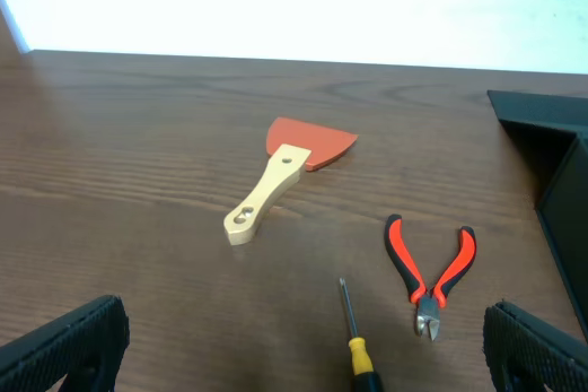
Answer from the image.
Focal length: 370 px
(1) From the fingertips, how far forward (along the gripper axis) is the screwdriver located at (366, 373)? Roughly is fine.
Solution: 7 cm
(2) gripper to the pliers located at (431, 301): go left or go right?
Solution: right
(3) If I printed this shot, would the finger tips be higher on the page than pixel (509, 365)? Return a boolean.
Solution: true
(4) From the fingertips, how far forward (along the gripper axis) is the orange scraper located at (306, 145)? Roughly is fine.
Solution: 30 cm
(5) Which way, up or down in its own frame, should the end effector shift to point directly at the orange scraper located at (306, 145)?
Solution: down
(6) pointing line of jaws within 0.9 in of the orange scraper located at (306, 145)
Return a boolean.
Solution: false
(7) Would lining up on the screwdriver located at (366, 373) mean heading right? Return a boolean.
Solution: true
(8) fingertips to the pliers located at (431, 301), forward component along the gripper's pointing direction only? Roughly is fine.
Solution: 12 cm
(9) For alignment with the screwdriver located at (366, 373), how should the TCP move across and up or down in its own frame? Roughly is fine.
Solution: right: 4 cm, down: 12 cm
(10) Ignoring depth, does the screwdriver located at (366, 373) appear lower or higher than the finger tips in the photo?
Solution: lower
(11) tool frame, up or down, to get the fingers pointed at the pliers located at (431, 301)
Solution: down
